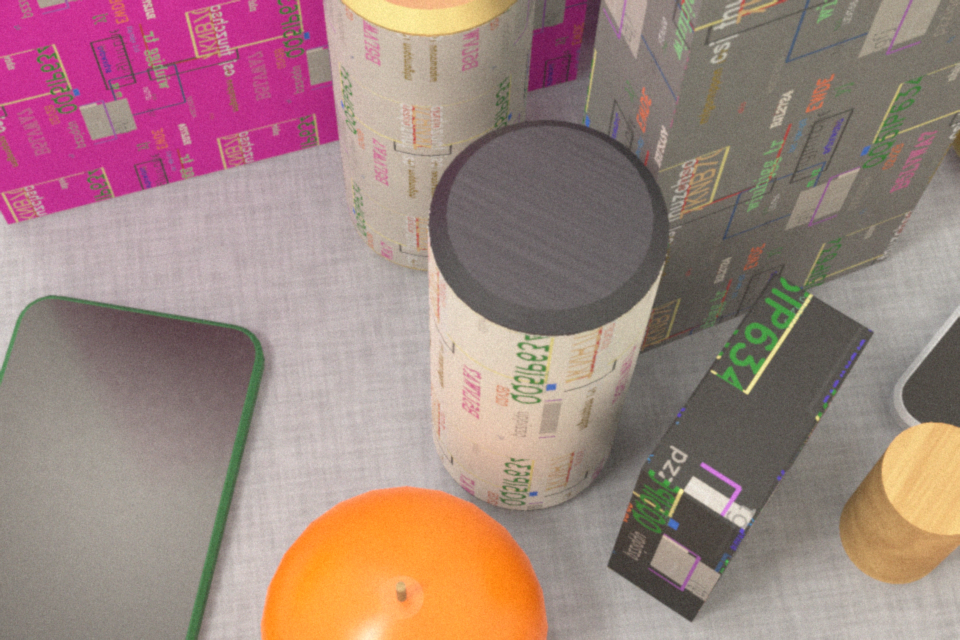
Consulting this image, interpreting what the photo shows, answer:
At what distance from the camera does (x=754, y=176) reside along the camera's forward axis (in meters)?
0.395

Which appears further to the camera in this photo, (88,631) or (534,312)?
(88,631)

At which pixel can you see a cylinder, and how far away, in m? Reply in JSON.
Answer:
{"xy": [906, 507], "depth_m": 0.411}

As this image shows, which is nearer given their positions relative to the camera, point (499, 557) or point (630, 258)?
point (630, 258)

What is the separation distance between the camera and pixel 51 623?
17.14 inches

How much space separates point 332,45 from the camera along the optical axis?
15.87 inches

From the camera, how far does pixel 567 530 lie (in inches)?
18.02

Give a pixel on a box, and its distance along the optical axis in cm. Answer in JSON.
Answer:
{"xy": [734, 444], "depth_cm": 37.6}

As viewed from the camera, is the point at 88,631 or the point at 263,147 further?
the point at 263,147

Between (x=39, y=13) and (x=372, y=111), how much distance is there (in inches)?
3.46

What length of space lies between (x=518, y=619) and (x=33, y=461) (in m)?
0.154

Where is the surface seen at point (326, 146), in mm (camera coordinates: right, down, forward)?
(-49, -55, 507)

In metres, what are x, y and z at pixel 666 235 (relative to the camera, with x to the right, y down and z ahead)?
(0.041, -0.018, 0.350)

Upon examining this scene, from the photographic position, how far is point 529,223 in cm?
34.7

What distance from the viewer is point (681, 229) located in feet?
1.333

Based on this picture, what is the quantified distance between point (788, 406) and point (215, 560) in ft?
0.554

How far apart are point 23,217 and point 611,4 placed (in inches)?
8.59

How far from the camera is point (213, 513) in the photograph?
17.67 inches

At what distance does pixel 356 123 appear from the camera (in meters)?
0.423
